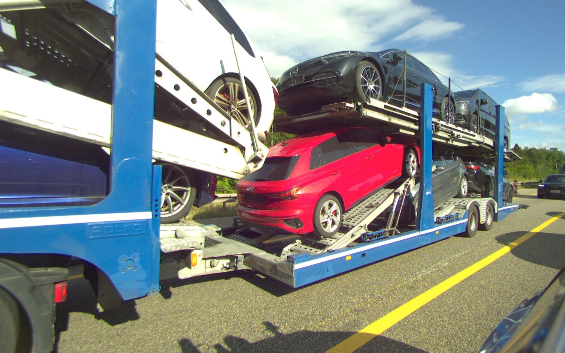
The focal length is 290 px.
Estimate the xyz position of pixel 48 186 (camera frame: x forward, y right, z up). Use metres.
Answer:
(2.16, -1.70, -0.09)

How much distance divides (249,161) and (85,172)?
1.44 m

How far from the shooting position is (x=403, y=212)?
17.4 feet

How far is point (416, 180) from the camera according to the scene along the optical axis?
551 centimetres

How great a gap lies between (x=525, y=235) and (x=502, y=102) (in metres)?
3.82

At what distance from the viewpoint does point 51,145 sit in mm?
2182

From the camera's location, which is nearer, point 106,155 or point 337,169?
point 106,155

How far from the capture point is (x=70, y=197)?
7.36ft

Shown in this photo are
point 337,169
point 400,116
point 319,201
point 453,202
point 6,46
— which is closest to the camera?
point 6,46

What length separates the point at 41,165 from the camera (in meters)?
2.13

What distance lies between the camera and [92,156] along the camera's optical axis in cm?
234

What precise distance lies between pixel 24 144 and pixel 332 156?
12.2 ft

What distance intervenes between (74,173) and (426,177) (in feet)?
17.7

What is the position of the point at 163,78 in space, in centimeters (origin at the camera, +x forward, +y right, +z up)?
(234, -93, 73)

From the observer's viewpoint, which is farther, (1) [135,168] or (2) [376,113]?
(2) [376,113]

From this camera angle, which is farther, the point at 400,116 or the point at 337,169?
the point at 400,116

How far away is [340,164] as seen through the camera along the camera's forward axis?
463 centimetres

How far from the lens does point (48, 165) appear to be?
84.9 inches

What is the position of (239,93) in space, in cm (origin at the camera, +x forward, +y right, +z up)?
(322, -43, 84)

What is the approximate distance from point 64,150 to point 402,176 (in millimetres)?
5691

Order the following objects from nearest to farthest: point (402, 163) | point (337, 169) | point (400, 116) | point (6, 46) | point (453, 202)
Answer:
point (6, 46) → point (337, 169) → point (400, 116) → point (402, 163) → point (453, 202)

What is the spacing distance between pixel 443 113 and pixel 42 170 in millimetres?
7226

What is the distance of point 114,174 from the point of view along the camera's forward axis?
2.42 meters
